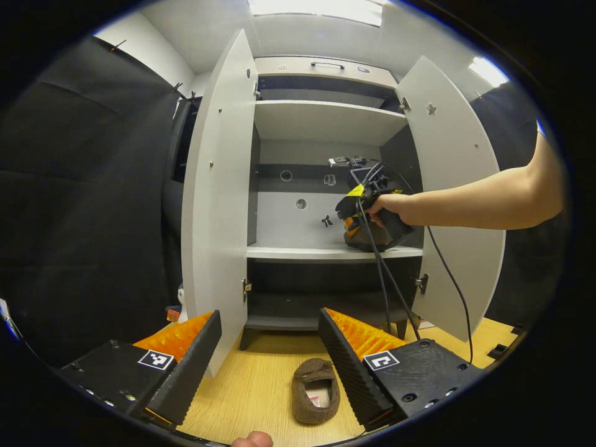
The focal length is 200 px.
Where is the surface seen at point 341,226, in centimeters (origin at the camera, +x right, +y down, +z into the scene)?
(16.5, 1.2, 74.3)

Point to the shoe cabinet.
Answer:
(325,121)

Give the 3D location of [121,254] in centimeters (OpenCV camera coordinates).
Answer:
(-65.3, 12.9, 51.3)

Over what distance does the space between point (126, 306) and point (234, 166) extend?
0.748m

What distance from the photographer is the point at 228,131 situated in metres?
0.277

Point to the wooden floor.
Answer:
(253, 391)

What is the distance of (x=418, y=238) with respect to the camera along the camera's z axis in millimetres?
501

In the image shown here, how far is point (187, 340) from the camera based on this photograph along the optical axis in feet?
0.284

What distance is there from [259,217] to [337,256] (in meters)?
0.376

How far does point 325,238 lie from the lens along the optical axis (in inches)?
29.16

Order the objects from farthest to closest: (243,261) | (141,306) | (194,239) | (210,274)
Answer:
(141,306)
(243,261)
(210,274)
(194,239)

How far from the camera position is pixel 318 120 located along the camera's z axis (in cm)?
55.6

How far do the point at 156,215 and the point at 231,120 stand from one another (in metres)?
0.698

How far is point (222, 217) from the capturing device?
28.1 cm

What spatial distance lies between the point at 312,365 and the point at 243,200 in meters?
0.451

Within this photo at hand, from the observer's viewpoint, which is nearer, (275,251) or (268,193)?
(275,251)

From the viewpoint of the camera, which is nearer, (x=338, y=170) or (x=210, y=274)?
(x=210, y=274)

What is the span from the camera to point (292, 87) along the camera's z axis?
0.550 metres

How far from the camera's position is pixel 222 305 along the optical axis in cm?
27.1
